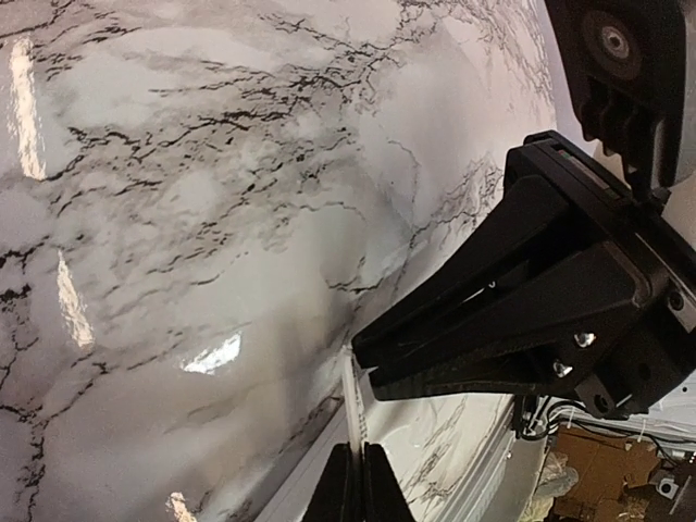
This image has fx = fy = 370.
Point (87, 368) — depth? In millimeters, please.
61 millimeters.
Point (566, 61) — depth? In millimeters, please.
65 millimeters.
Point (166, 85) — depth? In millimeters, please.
68 millimeters.
